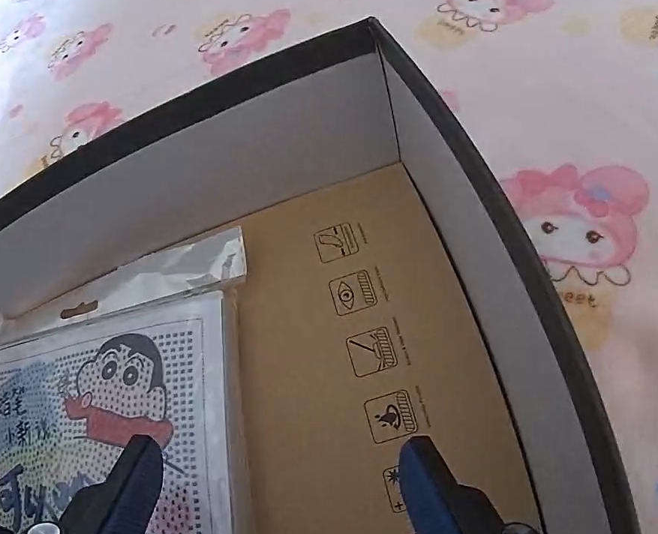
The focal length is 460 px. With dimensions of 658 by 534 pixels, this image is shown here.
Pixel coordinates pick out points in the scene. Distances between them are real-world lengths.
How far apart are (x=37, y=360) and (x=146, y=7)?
0.40m

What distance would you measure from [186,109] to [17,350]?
6.74 inches

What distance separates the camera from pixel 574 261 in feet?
0.60

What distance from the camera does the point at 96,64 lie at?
39.3 cm

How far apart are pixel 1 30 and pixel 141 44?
356mm

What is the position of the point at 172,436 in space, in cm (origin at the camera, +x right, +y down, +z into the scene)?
(-6.6, 7.1, 17.8)

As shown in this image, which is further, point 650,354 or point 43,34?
point 43,34

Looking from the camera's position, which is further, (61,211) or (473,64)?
(473,64)

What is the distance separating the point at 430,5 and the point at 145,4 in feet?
1.05

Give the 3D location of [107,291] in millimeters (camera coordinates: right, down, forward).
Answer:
(-119, 11, 230)

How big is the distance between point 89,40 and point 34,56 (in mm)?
87

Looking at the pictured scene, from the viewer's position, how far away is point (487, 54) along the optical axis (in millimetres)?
252

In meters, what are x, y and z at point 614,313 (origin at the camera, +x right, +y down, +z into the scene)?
(0.119, 0.015, 0.166)

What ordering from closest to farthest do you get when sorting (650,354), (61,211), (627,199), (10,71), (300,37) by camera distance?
(650,354), (627,199), (61,211), (300,37), (10,71)

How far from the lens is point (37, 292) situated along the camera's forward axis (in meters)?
0.24

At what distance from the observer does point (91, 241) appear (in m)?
0.23

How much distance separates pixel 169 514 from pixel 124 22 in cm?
47.8

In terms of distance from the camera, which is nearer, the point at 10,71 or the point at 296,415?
the point at 296,415

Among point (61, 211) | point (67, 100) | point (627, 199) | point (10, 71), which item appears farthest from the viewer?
point (10, 71)

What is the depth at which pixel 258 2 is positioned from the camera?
0.37 metres

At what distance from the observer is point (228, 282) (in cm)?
21.0

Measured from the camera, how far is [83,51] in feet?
1.35

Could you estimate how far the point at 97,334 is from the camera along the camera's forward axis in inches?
8.41
